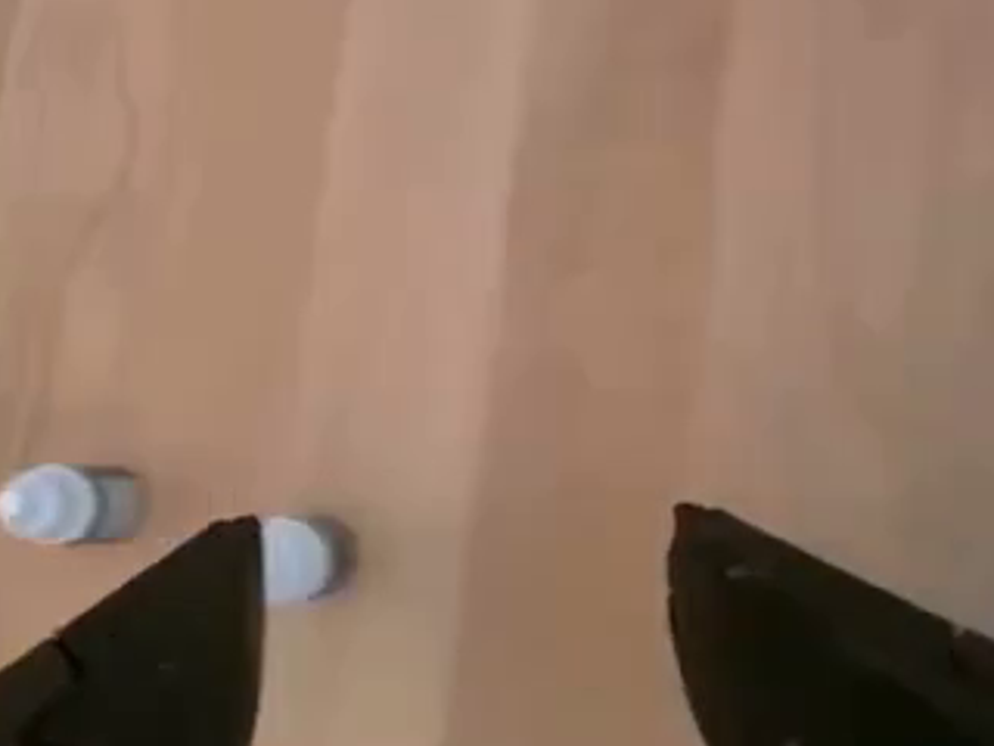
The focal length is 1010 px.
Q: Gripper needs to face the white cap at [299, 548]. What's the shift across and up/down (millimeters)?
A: left: 24, then down: 54
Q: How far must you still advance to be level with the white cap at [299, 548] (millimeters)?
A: 89
